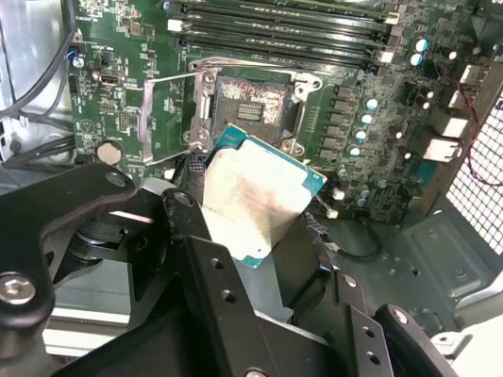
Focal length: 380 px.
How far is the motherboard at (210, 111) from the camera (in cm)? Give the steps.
Actual span ~ 30.3 cm
Edges: (73, 111), (463, 111)
Span in pixels = 463 - 73 = 390 px
Depth = focal length * actual span / span in pixels = 380 * 30.3 / 390 = 29.5 cm
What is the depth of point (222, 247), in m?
0.093
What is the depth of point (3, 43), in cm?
28.5
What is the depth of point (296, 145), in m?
0.314
